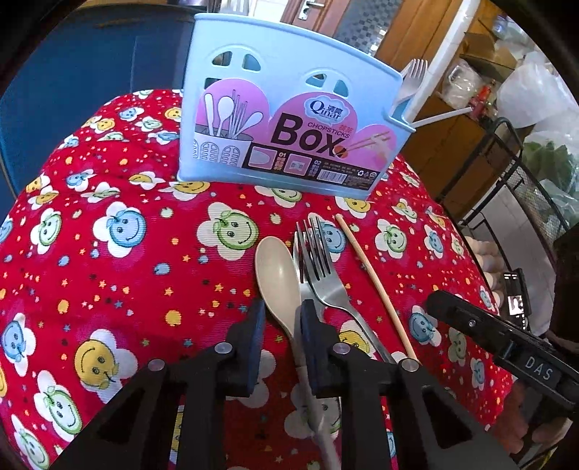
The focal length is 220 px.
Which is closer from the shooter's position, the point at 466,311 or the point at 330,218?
the point at 466,311

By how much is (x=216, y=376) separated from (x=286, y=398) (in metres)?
0.051

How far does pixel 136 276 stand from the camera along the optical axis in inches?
4.29

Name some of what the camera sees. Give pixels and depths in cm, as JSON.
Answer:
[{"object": "spoon", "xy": [277, 278], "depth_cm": 13.0}]

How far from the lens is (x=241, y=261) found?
5.37 inches

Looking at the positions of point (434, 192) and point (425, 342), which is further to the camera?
point (434, 192)

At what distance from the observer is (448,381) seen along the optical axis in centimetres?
12.2

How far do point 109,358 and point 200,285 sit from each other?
69 millimetres

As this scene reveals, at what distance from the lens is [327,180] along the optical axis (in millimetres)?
185

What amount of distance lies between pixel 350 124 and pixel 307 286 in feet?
0.390

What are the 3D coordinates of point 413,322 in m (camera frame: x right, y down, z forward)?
(0.103, 0.060, 0.150)

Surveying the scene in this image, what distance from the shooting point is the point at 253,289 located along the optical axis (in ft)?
0.426

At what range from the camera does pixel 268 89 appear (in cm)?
11.5

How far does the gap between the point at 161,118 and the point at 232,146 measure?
0.179 m

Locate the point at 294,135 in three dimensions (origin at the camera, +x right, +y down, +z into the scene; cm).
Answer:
(0.6, -8.0, 14.5)

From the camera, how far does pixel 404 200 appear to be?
268 mm

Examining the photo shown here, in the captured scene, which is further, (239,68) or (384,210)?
(384,210)

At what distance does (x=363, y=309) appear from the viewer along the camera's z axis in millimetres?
146
